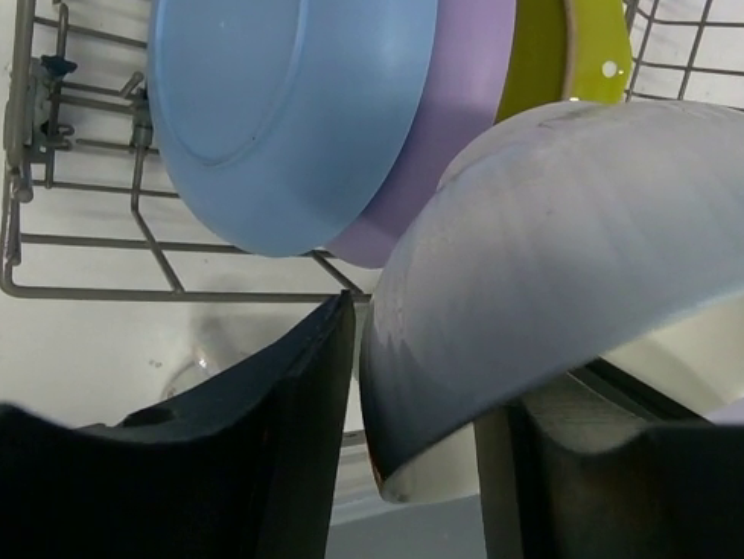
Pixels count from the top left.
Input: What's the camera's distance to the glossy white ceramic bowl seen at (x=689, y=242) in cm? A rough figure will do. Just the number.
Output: 8
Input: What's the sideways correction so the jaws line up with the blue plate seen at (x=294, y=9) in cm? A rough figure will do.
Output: left by 5
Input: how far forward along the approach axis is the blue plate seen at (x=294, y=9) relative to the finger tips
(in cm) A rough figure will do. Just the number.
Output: 12
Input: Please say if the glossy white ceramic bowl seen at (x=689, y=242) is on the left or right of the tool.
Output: right
